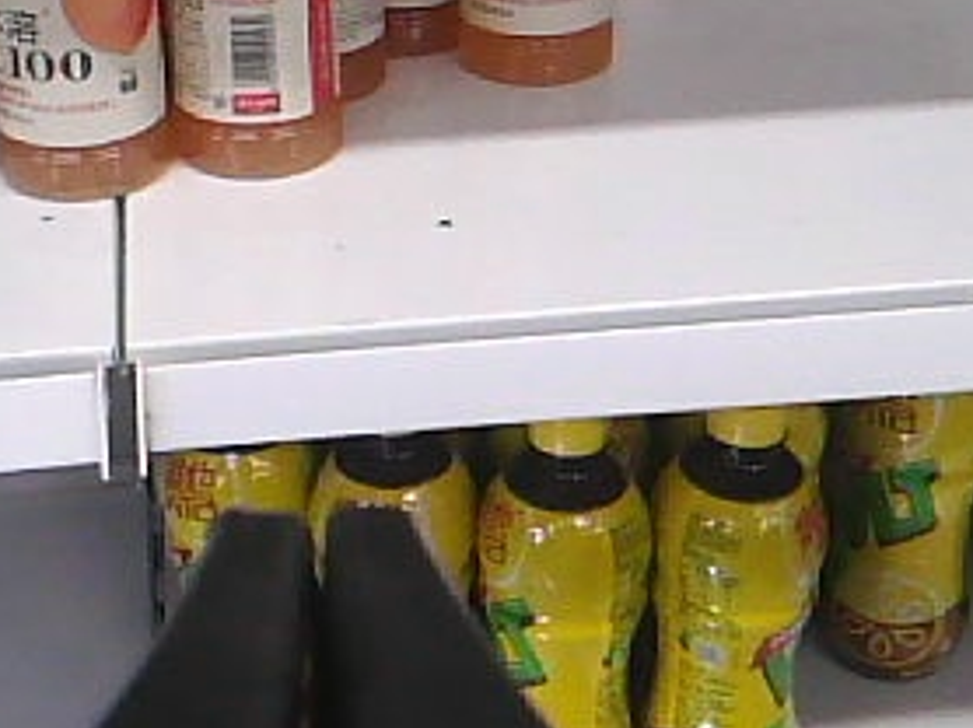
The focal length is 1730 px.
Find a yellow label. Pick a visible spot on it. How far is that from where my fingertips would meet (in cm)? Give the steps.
Where the fingertips would meet: at (316, 637), depth ≈ 12.0 cm
Yellow label: at (733, 565), depth ≈ 66.5 cm
Ahead = object depth - fingertip depth = 66.5 - 12.0 = 54.5 cm
Right of the fingertips ≈ 16.0 cm
Down from the fingertips ≈ 10.8 cm
Distance = √(ahead² + right² + down²) = √(54.5² + 16.0² + 10.8²) = 57.8 cm
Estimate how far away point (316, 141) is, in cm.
63.8
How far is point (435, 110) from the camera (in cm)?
68.5
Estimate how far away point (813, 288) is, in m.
0.551
